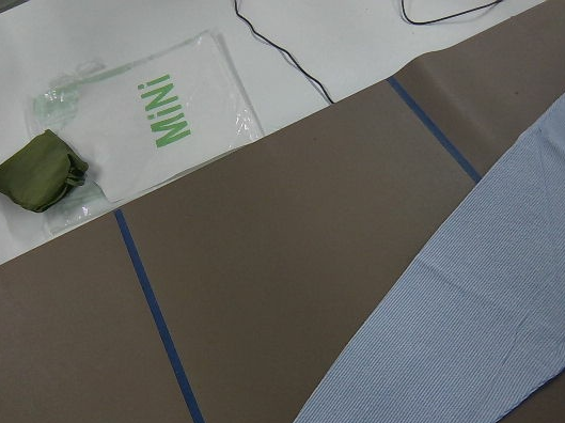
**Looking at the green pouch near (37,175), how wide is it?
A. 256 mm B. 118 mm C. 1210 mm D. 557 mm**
B

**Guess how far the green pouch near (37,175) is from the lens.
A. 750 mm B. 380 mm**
A

